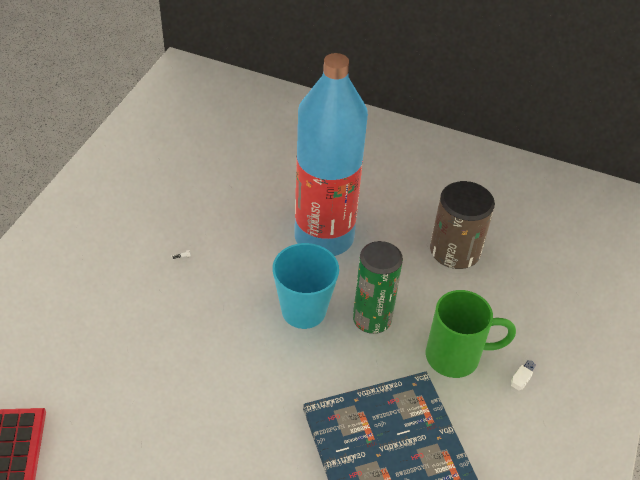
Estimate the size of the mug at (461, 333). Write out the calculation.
Actual size ≈ 11.1 cm
Opposite edges: (430, 365), (489, 306)
Apparent size = sqrt((489 - 430)^2 + (365 - 306)^2) = 83 px
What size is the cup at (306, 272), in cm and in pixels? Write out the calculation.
Actual size ≈ 11.0 cm
Opposite edges: (300, 243), (318, 324)
Apparent size = sqrt((318 - 300)^2 + (324 - 243)^2) = 83 px
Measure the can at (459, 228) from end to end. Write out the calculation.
Actual size ≈ 12.5 cm
Opposite edges: (450, 267), (472, 182)
Apparent size = sqrt((472 - 450)^2 + (267 - 182)^2) = 88 px
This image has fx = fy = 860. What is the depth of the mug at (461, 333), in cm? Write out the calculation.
Distance = focal length * actual size / apparent size = 860 * 11.1 / 83 = 115.0 cm
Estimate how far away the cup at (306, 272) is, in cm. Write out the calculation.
Distance = focal length * actual size / apparent size = 860 * 11.0 / 83 = 114.0 cm
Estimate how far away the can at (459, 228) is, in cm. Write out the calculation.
Distance = focal length * actual size / apparent size = 860 * 12.5 / 88 = 122.2 cm
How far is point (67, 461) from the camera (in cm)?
101.1
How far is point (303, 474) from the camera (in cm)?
101.2
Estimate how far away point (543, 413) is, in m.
1.08
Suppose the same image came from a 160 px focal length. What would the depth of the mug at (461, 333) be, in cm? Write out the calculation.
Distance = focal length * actual size / apparent size = 160 * 11.1 / 83 = 21.4 cm
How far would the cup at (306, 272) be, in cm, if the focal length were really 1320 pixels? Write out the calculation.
Distance = focal length * actual size / apparent size = 1320 * 11.0 / 83 = 174.9 cm
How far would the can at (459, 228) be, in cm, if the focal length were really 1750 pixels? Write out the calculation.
Distance = focal length * actual size / apparent size = 1750 * 12.5 / 88 = 248.6 cm
